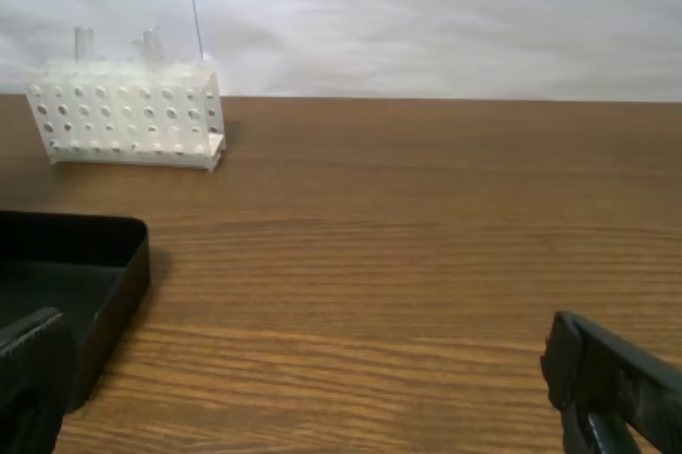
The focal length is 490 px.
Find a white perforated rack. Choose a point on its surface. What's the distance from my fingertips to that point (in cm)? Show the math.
Where the fingertips would meet: pixel (309, 340), depth ≈ 9.9 cm
White perforated rack: pixel (129, 112), depth ≈ 46.2 cm
Ahead = object depth - fingertip depth = 46.2 - 9.9 = 36.3 cm
Right of the fingertips ≈ -17.0 cm
Down from the fingertips ≈ -10.4 cm
Straight-line distance = √(ahead² + right² + down²) = √(36.3² + (-17.0)² + (-10.4)²) = 41.4 cm
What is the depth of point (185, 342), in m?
0.309
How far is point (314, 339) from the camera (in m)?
0.309
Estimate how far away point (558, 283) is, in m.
0.345
